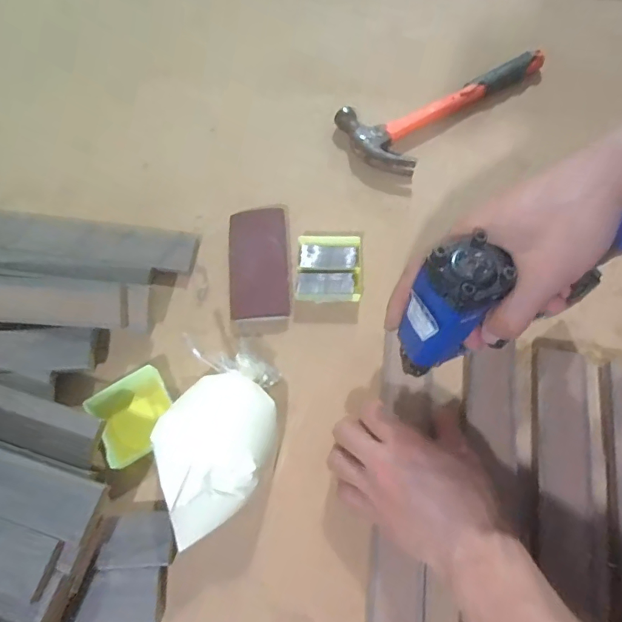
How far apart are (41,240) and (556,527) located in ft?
1.741

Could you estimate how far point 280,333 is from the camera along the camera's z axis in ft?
1.450

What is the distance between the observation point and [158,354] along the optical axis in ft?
1.432

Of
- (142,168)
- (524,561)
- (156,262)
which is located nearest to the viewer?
(524,561)

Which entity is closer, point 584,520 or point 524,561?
point 524,561

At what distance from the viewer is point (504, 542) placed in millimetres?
291

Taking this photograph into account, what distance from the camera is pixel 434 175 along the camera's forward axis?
0.497 m

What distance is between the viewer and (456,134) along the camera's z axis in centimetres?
51.5

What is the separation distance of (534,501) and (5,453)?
404 millimetres

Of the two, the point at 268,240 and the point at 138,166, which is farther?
the point at 138,166

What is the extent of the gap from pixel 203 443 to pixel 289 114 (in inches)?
14.67

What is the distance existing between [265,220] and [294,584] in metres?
0.317

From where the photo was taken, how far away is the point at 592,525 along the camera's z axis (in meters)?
0.357

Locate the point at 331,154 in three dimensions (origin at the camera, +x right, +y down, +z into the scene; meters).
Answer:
(0.022, -0.172, 0.510)

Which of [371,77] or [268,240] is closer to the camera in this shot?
[268,240]

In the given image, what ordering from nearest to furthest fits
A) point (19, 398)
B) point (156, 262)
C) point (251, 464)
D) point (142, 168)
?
point (251, 464) < point (19, 398) < point (156, 262) < point (142, 168)

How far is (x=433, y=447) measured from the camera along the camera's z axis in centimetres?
33.6

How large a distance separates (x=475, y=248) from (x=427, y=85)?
459mm

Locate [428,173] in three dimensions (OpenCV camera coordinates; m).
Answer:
(0.126, -0.148, 0.498)

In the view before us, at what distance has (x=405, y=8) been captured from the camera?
23.78 inches

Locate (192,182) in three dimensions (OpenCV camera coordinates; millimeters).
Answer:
(-128, -138, 499)

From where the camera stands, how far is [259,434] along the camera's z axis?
0.370 m
